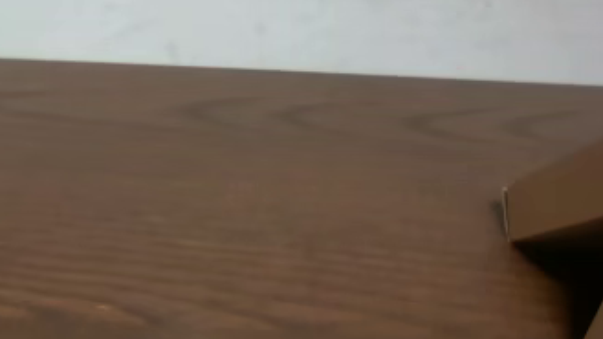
Find the real distance, not the image one, between the point at x=0, y=187 and the point at x=493, y=198. Answer in millimetres. 354 millimeters
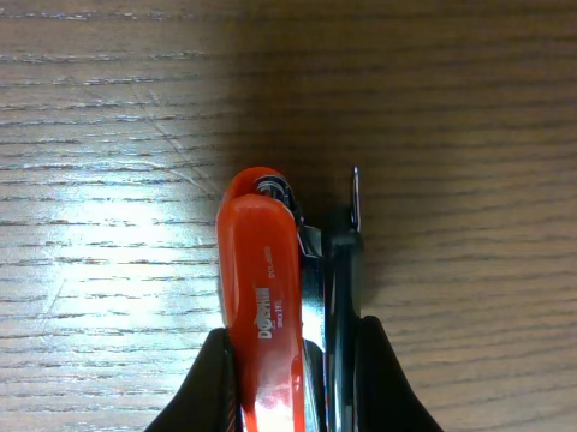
Find the real distance, not the image one, between the point at x=207, y=276 and the point at x=9, y=251. Answer in millimetres. 47 millimeters
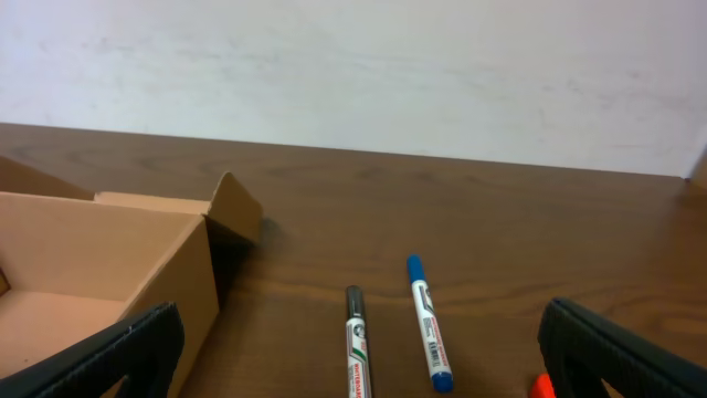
Find the real distance, not the image one, between the point at x=38, y=260 and the point at x=277, y=167. Answer in millimetres. 305 millimeters
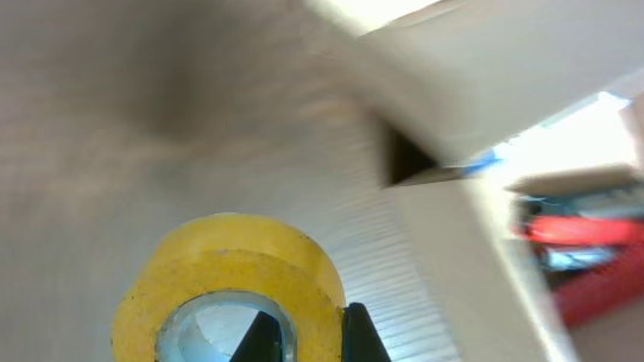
Find the real distance, not the image one, between the point at x=378, y=201 and the point at x=74, y=298. Answer in millimetres. 194 millimeters
